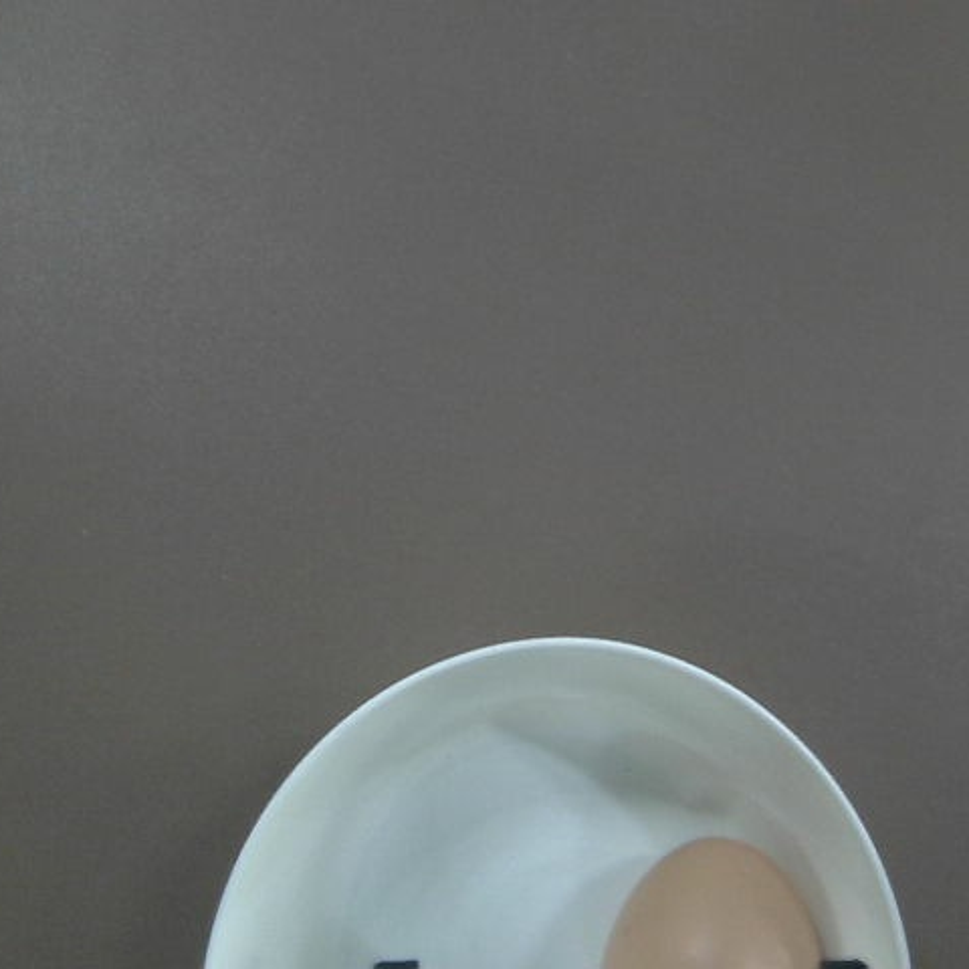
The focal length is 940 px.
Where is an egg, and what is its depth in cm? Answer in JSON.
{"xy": [715, 907], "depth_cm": 17.0}
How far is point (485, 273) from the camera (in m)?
0.241
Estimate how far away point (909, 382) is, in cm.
24.3
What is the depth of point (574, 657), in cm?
17.3
